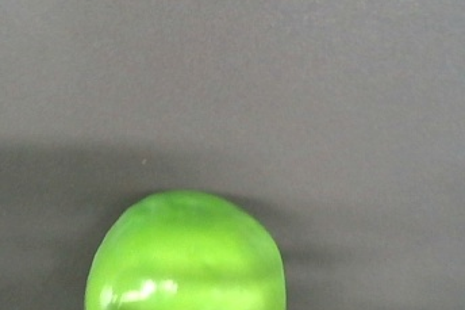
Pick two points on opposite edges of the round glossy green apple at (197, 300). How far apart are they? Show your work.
True span ≈ 6.7 cm
Opposite edges: (85, 300), (284, 300)
Span in pixels = 284 - 85 = 199 px
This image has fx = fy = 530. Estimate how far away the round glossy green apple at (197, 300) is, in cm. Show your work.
Distance from the camera = focal length × true span / span in pixels = 530 × 6.7 / 199 = 17.8 cm
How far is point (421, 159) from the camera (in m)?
0.228
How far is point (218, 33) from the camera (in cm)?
21.9
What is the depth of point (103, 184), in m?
0.231
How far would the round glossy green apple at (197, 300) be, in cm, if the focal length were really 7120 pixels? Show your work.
Distance from the camera = focal length × true span / span in pixels = 7120 × 6.7 / 199 = 239.7 cm
